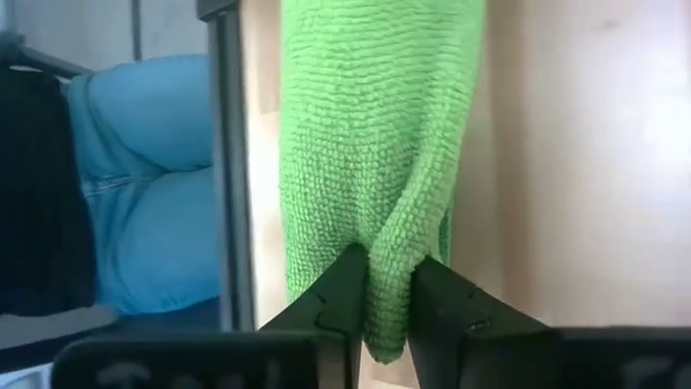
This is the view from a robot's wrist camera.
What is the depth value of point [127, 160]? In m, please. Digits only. 0.399
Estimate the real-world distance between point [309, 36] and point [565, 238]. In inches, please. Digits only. 3.5
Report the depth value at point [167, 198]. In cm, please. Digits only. 38.6
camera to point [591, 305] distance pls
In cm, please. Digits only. 8.7
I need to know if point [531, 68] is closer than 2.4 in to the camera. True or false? false
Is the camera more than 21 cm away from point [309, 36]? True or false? false
